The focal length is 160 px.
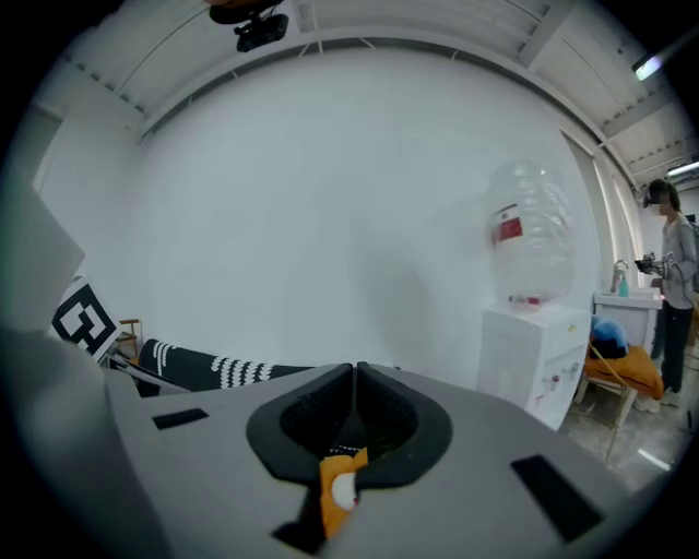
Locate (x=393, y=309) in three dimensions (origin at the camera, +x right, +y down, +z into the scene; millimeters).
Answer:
(143, 100, 578)

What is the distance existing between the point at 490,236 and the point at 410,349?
0.562 m

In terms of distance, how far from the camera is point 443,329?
0.567 meters

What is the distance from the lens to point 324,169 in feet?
1.947

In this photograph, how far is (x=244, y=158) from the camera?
61.7 centimetres

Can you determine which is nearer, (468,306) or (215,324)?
(468,306)

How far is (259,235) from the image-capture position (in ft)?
1.997

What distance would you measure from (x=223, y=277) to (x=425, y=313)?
84.7 centimetres

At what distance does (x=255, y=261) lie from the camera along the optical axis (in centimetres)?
61.0

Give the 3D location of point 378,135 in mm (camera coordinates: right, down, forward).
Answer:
(107, -636, 581)

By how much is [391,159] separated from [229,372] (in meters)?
1.104

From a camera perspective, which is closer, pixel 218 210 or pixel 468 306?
pixel 468 306

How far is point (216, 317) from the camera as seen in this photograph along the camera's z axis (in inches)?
24.47

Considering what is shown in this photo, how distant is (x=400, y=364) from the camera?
0.575 m

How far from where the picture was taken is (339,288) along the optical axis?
0.590 meters

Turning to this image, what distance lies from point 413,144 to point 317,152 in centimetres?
41.6

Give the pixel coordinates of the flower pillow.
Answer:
(336, 485)
